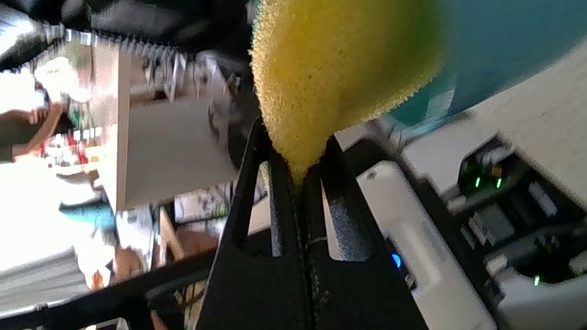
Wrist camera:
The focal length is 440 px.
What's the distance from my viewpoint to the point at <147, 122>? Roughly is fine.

It's 202 cm away.

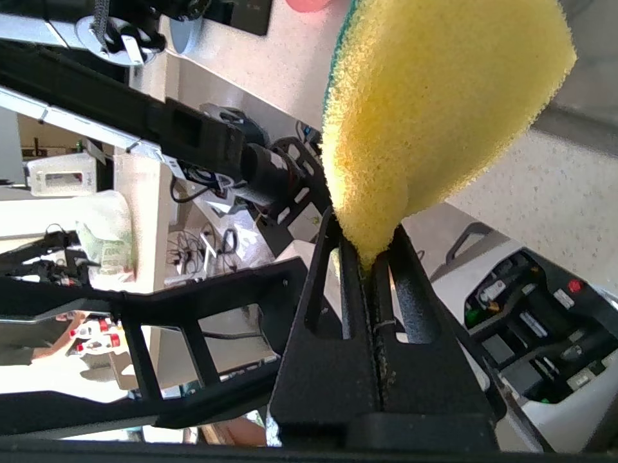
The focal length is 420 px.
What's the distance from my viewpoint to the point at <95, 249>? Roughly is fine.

It's 159 cm away.

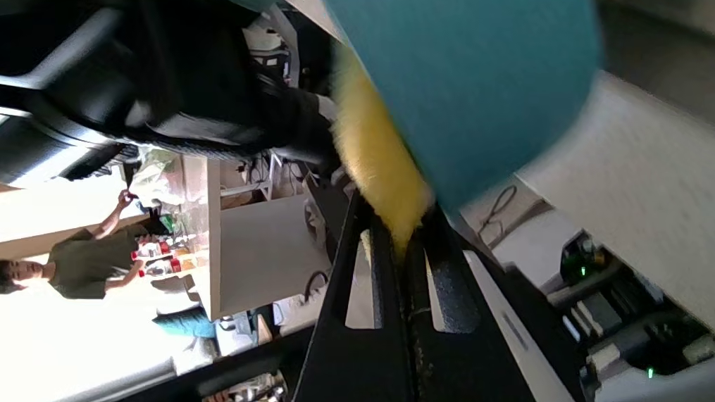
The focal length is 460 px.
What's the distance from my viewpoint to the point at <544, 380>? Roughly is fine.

It's 42 cm away.

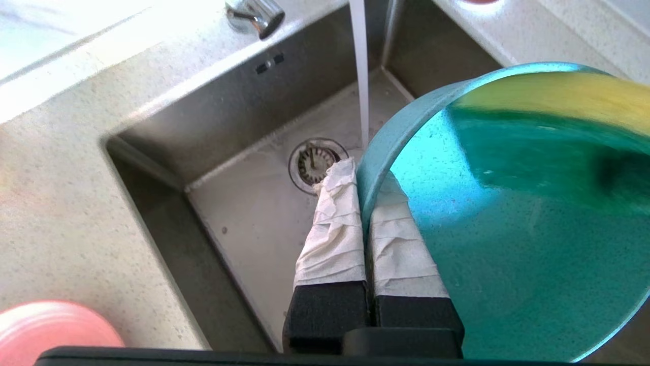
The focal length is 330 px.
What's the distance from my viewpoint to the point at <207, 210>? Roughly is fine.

It's 59 cm away.

